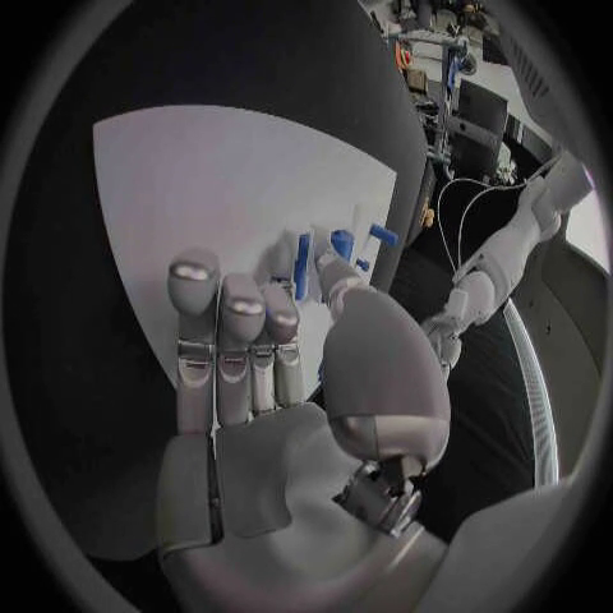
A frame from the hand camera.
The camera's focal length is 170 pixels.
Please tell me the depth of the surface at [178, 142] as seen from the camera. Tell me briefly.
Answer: The camera is separated from the surface at [178, 142] by 5.7 centimetres.
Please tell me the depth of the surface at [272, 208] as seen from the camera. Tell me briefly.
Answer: The camera is separated from the surface at [272, 208] by 11.8 centimetres.
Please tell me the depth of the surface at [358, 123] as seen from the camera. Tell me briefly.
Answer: The camera is separated from the surface at [358, 123] by 14.1 centimetres.
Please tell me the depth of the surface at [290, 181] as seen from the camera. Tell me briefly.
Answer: The camera is separated from the surface at [290, 181] by 11.9 centimetres.
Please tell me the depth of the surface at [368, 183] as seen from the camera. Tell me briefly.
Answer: The camera is separated from the surface at [368, 183] by 20.2 centimetres.
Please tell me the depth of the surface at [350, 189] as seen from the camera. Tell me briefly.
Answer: The camera is separated from the surface at [350, 189] by 17.7 centimetres.
